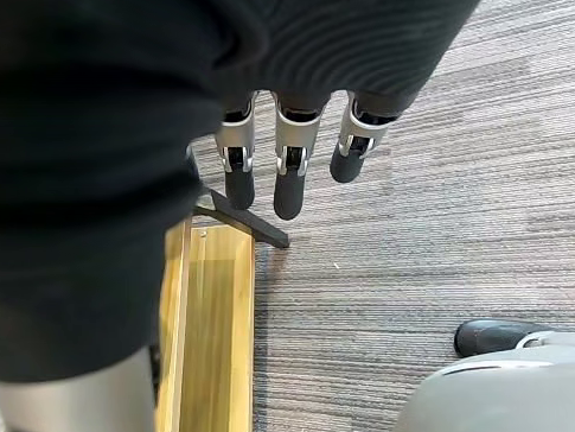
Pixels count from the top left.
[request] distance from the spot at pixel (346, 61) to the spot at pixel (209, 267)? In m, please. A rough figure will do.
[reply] 0.52
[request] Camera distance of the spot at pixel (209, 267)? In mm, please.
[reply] 557
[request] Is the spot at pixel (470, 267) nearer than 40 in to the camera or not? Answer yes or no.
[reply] Yes
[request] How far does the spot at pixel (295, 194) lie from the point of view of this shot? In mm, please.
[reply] 174
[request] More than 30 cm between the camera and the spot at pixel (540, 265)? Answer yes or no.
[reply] Yes
